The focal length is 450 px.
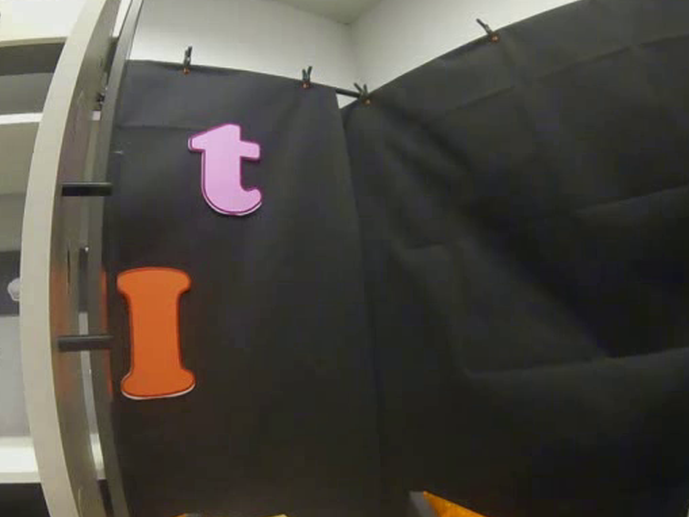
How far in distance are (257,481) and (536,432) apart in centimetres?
66.2

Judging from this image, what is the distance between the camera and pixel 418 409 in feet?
3.393

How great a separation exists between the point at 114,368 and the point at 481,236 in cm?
89.6

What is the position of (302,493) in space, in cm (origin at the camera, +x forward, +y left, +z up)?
(92.3, 9.3, -65.8)

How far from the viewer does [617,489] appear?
2.122 feet

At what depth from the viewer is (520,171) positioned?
933mm

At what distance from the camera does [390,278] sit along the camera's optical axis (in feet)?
3.829

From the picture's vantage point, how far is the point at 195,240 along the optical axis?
94.5 cm

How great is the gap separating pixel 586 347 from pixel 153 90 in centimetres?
122.7

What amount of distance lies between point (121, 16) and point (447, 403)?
1113 millimetres

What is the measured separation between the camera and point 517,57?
0.942 metres

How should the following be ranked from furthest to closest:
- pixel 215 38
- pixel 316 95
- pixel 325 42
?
1. pixel 325 42
2. pixel 215 38
3. pixel 316 95

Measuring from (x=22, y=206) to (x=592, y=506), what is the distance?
4.364ft

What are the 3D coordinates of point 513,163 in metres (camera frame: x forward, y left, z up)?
(0.951, -0.399, 0.265)

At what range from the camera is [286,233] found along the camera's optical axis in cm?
107.5

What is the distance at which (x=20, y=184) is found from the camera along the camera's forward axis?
0.575m

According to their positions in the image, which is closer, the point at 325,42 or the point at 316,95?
the point at 316,95

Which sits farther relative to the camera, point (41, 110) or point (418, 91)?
point (418, 91)

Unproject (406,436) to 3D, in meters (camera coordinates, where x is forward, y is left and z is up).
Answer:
(1.037, -0.175, -0.521)

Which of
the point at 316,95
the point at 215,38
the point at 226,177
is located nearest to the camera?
the point at 226,177

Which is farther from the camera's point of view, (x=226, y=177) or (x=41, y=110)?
(x=226, y=177)

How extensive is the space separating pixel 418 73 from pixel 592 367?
1.020 m

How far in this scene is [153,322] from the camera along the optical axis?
0.835 metres
